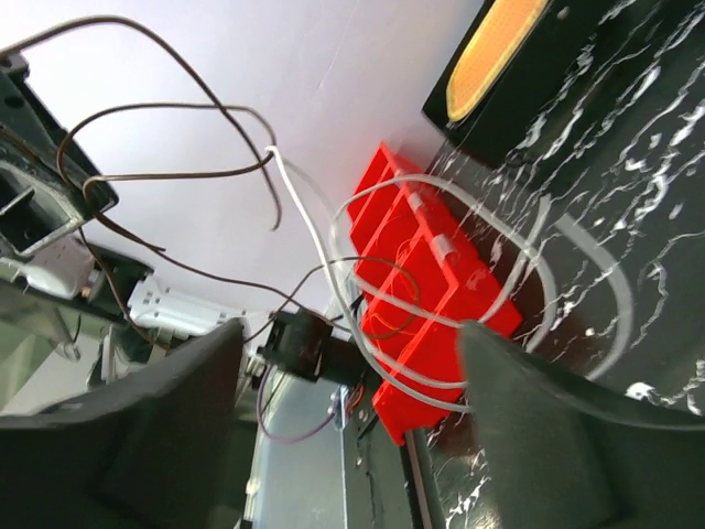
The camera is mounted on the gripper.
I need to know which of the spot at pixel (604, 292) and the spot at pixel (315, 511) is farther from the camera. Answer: The spot at pixel (315, 511).
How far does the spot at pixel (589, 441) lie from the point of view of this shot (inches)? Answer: 2.6 inches.
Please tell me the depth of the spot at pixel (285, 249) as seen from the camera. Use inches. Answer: 34.0 inches.
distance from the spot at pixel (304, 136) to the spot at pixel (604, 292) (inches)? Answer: 22.8 inches.
